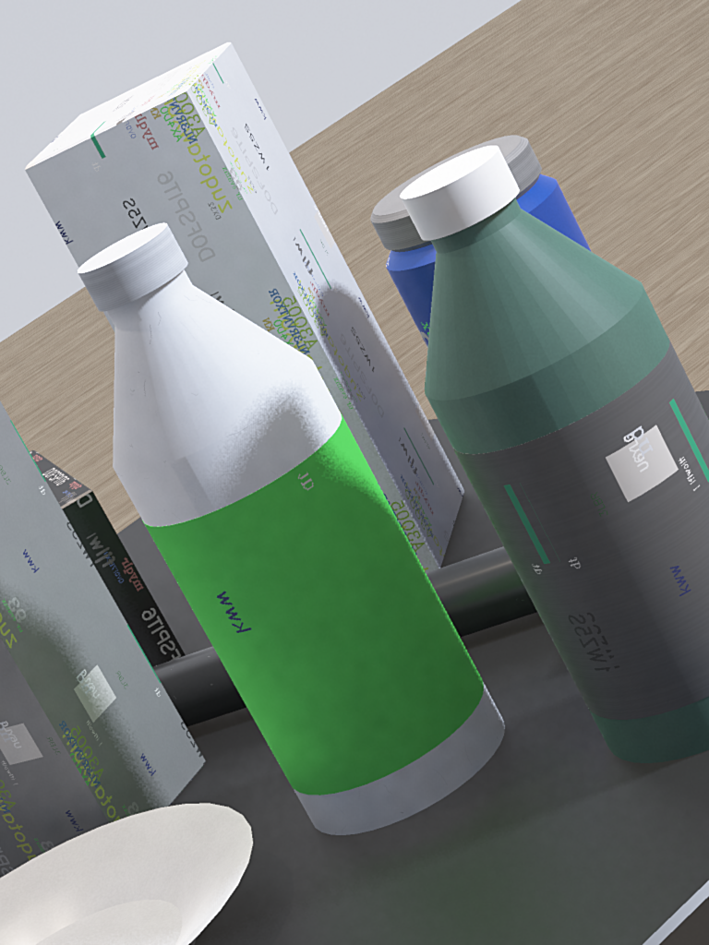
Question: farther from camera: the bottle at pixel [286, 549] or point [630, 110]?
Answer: Point [630, 110] is deeper.

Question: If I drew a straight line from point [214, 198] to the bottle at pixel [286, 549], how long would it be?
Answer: The distance is about 0.212m.

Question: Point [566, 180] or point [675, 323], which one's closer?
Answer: Point [675, 323] is closer to the camera.

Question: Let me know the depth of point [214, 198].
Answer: 0.931m.

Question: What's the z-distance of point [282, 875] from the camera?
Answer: Somewhere near 0.789m.

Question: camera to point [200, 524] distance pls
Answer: Roughly 0.759m from the viewpoint.

